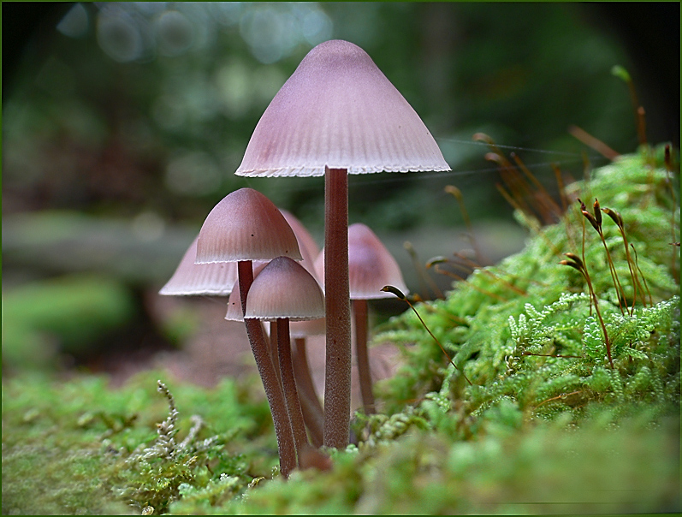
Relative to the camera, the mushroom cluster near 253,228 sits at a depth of 118 mm.
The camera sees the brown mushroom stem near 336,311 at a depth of 120 mm.
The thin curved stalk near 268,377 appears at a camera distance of 122 mm.
